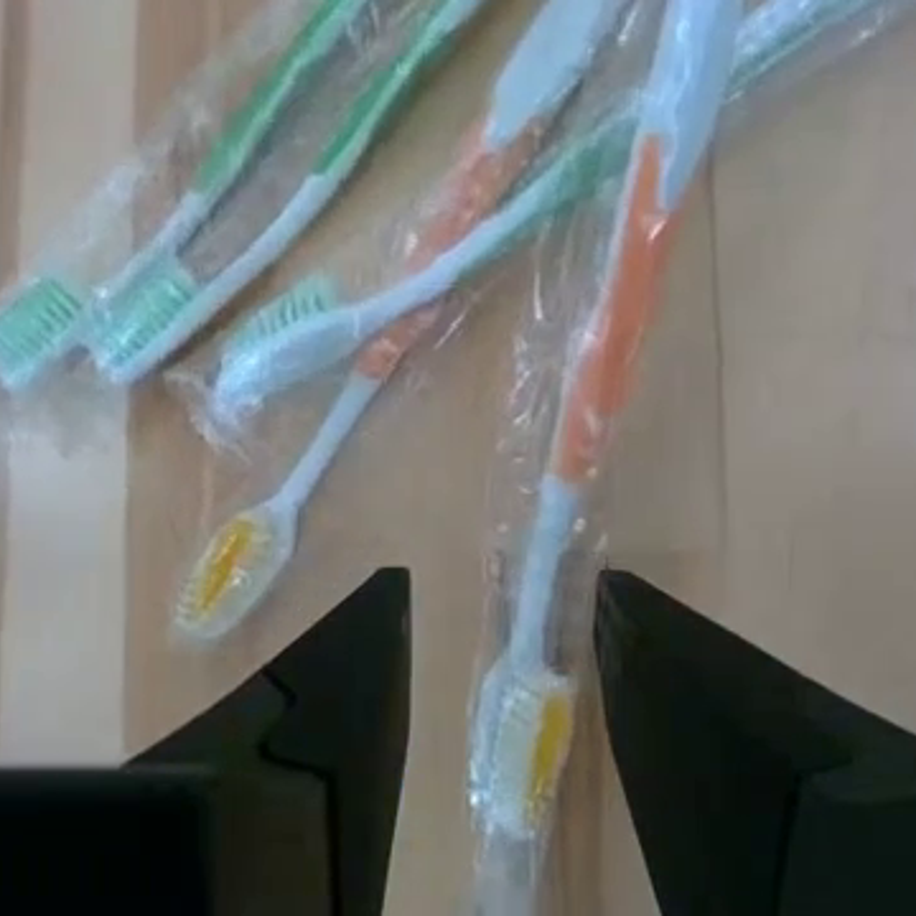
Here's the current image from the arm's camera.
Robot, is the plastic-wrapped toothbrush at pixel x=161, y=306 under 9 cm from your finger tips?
No.
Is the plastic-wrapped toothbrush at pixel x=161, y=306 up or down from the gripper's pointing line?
Up.
